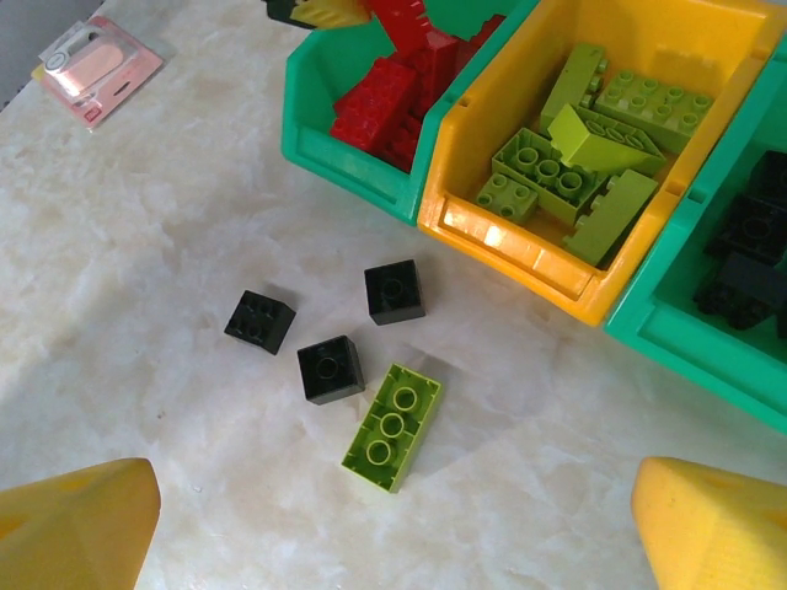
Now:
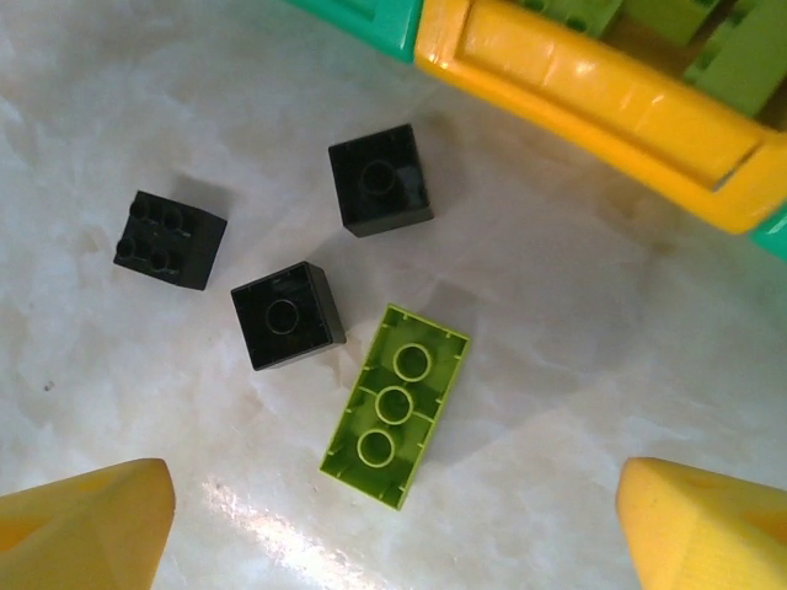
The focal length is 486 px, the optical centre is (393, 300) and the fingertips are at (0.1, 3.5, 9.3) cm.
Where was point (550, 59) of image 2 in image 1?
[487, 229]
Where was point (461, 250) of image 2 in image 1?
[442, 335]
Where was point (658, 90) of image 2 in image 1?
[542, 247]
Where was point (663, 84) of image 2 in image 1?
[545, 244]
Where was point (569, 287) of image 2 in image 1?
[508, 361]
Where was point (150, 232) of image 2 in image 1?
[250, 315]
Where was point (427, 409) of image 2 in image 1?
[413, 431]
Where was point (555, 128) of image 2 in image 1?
[493, 265]
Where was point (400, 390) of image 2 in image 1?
[396, 415]
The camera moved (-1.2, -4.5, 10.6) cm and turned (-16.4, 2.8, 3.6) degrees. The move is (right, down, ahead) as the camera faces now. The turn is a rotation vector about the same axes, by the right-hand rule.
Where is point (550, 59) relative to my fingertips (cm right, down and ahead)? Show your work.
Match in image 1: (487, 229)
Lens distortion: small
Corrected for the turn = (487, 229) rotated by (16.4, -2.8, -3.6) degrees = (460, 72)
Parallax in x = 460 − 550 = -90 px
Pixels from centre = 460 − 393 = 67 px
Depth = (focal length × move right − pixels from centre × move ahead) / parallax = (486 × (-1.2) − 67 × 10.6) / (-90) = (-583.2 − 710.2) / (-90) = -1293.4 / (-90) = 14.4 cm
Right of the camera = (x − centre x) × depth / focal length = (550 − 393) × 14.4 / 486 = 4.7 cm
Down from the camera = (y − centre y) × depth / focal length = (59 − 300) × 14.4 / 486 = -7.1 cm
Offset = (right, down, depth) − fingertips = (4.7, -7.1, 14.4) − (0.1, 3.5, 9.3) = (4.6, -10.6, 5.1) cm
If I closed now, would that point be between the fingertips? no
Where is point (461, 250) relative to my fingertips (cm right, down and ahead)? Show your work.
Match in image 1: (442, 335)
Lens distortion: small
Corrected for the turn = (442, 335) rotated by (16.4, -2.8, -3.6) degrees = (416, 192)
Parallax in y = 192 − 250 = -58 px
Pixels from centre = 192 − 300 = -108 px
Depth = (focal length × move down − pixels from centre × move ahead) / parallax = (486 × (-4.5) − (-108) × 10.6) / (-58) = (-2187 − (-1144.8)) / (-58) = -1042.2 / (-58) = 18.0 cm
Right of the camera = (x − centre x) × depth / focal length = (461 − 393) × 18.0 / 486 = 2.5 cm
Down from the camera = (y − centre y) × depth / focal length = (250 − 300) × 18.0 / 486 = -1.9 cm
Offset = (right, down, depth) − fingertips = (2.5, -1.9, 18.0) − (0.1, 3.5, 9.3) = (2.4, -5.4, 8.7) cm
If I closed now, would that point be between the fingertips? no
